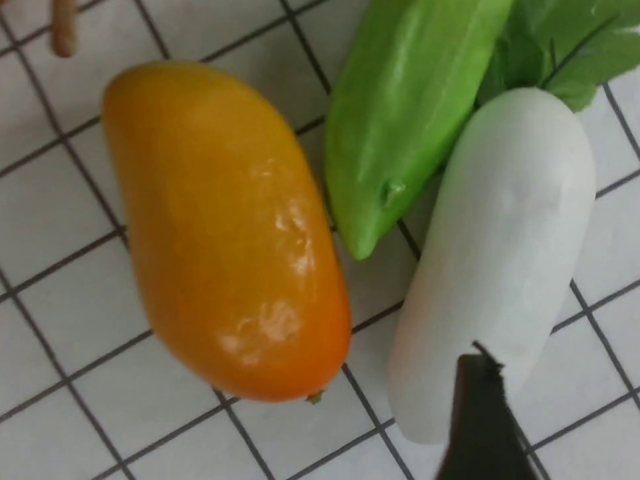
Estimate the distance between the camera and the point at x=143, y=179. [cm] Answer in JSON.
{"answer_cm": 18.5}

What's the 3D distance the point at x=420, y=25 to the point at x=460, y=276 in cm? Answer in JSON.
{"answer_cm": 7.8}

how far between the point at x=125, y=196 and the point at x=159, y=323
[cm] Answer in JSON.
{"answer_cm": 4.1}

In three-dimensional space, how far apart are the point at x=593, y=131 and the point at x=143, y=179 in cm? Answer in JSON.
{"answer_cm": 16.6}

How far into the scene is the point at x=460, y=276, counting from the camera in cm? Answer in JSON.
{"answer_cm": 17.9}

distance camera the point at x=159, y=323
[cm] Answer in JSON.
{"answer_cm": 19.2}

For this image, determine the depth of the point at x=593, y=131. [cm] Answer in JSON.
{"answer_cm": 22.8}

